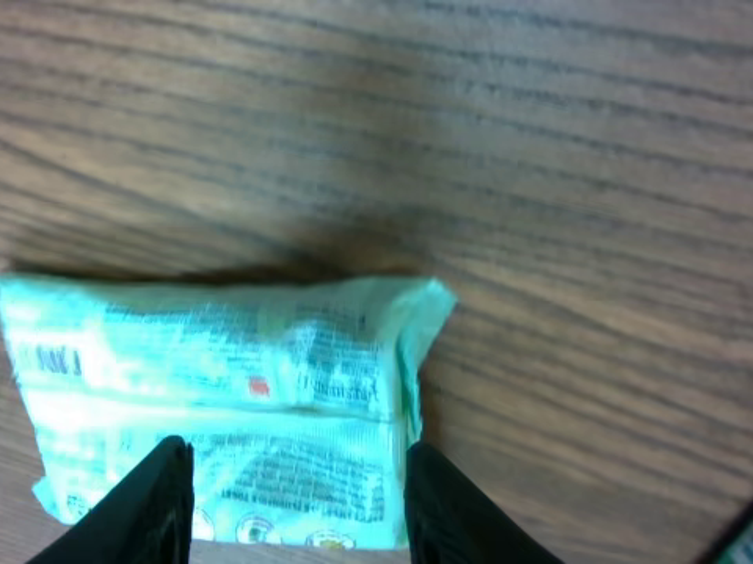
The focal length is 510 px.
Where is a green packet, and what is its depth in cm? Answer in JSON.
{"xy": [265, 370], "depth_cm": 12.6}
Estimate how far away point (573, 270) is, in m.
0.133
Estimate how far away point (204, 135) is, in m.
0.133
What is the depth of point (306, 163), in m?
0.133
